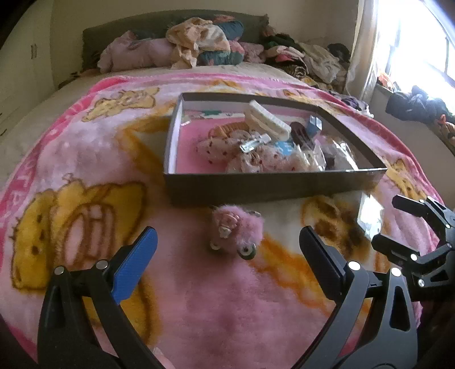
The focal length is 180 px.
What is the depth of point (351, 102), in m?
1.09
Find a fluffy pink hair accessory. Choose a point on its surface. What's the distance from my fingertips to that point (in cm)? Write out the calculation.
Where the fingertips would meet: at (226, 226), depth ≈ 13.1 cm
Fluffy pink hair accessory: at (235, 229), depth ≈ 11.1 cm
Ahead = object depth - fingertip depth = 11.1 - 13.1 = -2.0 cm
Right of the fingertips ≈ 0.6 cm
Down from the fingertips ≈ -0.3 cm
Straight-line distance = √(ahead² + right² + down²) = √((-2.0)² + 0.6² + (-0.3)²) = 2.1 cm
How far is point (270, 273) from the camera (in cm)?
11.6
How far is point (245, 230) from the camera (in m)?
0.11
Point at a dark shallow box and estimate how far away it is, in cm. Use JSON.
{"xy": [256, 190], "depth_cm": 15.0}
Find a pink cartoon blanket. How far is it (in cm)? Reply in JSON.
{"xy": [85, 159], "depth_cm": 18.5}
